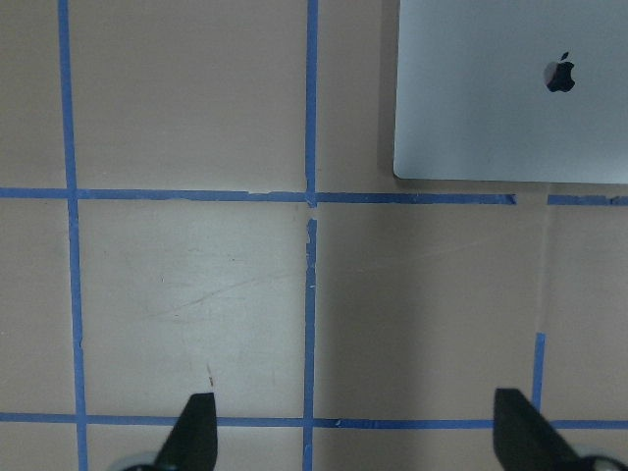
Q1. What's the distance from my viewpoint to pixel (443, 202)?
A1. Approximately 45.9 cm.

Q2. Pixel (130, 374) from pixel (269, 192), distance?
A2. approx 24.3 cm

Q3. Range to pixel (14, 414)?
A3. Close to 49.0 cm.

Q4. From this vantage point, how far off is pixel (9, 310)?
A4. Roughly 47.5 cm from the viewpoint.

Q5. What depth would a depth sensor at the camera report for pixel (130, 374)?
A5. Roughly 48.4 cm from the viewpoint.

Q6. I need to know: is pixel (428, 433) over 20 cm from the camera? Reply YES or NO.
A6. YES

Q7. At what distance from the camera does pixel (269, 192) appear?
A7. Somewhere near 45.7 cm.

Q8. How far is pixel (14, 414) located from pixel (428, 433)?
A8. ~44.7 cm

